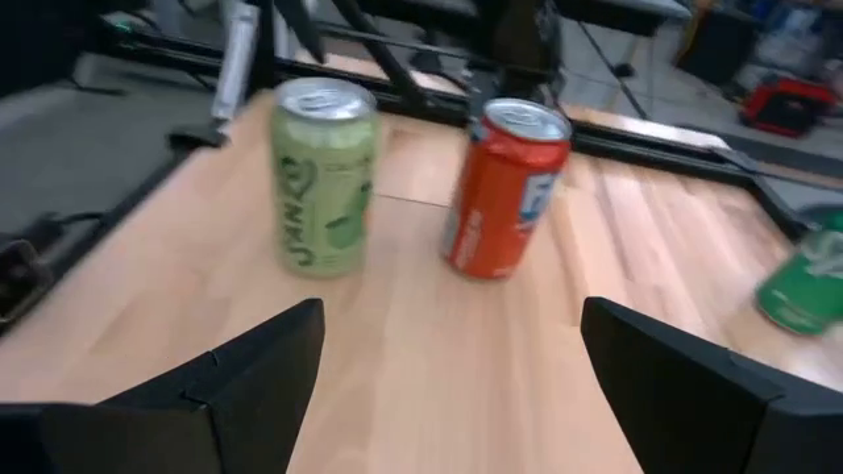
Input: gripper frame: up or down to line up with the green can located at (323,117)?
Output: up
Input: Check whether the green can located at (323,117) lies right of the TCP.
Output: no
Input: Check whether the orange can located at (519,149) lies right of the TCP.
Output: yes
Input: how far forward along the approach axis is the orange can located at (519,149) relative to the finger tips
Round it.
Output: 16 centimetres
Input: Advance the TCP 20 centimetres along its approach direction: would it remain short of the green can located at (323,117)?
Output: no
